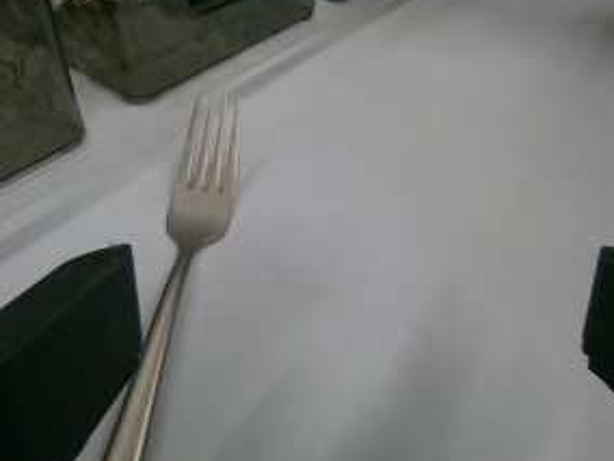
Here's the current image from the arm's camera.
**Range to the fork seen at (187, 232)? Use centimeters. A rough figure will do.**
17

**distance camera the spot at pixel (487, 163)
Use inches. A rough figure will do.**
9

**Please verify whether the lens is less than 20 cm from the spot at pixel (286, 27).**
No

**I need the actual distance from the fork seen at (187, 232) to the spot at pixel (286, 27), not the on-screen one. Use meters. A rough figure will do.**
0.17

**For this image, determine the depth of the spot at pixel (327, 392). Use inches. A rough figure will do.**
6

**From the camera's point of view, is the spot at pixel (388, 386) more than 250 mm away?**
No

